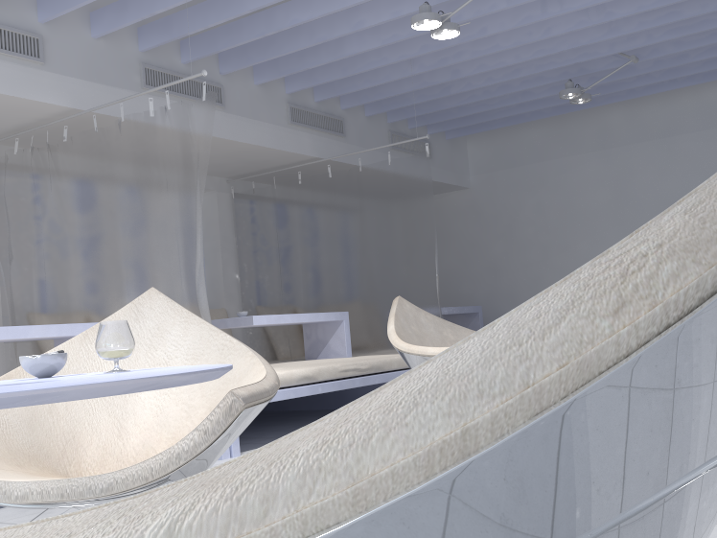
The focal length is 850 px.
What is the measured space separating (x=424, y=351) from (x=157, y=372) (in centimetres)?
282

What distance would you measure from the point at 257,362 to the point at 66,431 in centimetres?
56

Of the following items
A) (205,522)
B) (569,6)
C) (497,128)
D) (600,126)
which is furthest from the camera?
(497,128)

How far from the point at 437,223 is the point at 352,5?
14.5 feet

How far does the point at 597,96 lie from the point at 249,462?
780 cm

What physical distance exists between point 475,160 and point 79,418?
23.0 ft

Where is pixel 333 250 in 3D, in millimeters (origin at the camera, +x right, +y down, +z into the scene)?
(-198, -143, 6742)

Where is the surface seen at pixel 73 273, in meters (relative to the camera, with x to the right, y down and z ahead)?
(-1.67, 0.03, 5.11)

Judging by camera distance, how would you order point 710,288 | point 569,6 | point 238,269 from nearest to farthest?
1. point 710,288
2. point 569,6
3. point 238,269

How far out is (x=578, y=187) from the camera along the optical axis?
822 centimetres

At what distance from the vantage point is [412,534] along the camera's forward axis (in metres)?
0.36

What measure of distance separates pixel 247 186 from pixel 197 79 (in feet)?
6.16

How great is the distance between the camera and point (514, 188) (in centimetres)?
862

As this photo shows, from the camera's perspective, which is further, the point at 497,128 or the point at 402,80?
the point at 497,128

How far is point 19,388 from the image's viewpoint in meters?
1.04

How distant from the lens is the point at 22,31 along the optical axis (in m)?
4.79

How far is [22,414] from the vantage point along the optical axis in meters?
2.33

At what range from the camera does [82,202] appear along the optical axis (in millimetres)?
4941

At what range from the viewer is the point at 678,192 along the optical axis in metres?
7.66

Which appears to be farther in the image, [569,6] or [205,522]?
[569,6]

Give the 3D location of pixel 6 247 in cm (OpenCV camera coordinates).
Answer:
(-221, -13, 548)

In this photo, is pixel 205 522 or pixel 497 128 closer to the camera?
pixel 205 522

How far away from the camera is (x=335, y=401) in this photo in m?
6.62
